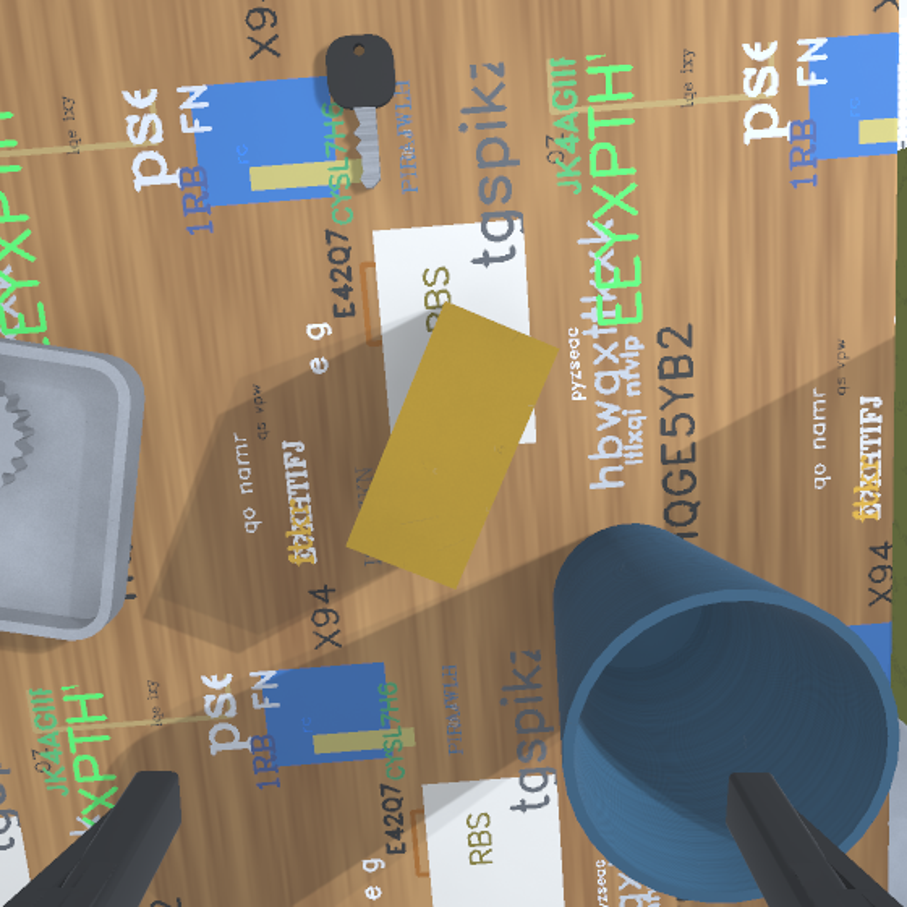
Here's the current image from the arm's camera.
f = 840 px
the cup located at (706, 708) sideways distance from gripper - Right 8.7 cm
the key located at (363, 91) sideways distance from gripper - Left 3.1 cm
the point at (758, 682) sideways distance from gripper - Right 10.0 cm
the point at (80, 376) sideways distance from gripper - Left 13.5 cm
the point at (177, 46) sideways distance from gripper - Left 9.5 cm
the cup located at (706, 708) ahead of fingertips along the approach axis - 16.0 cm
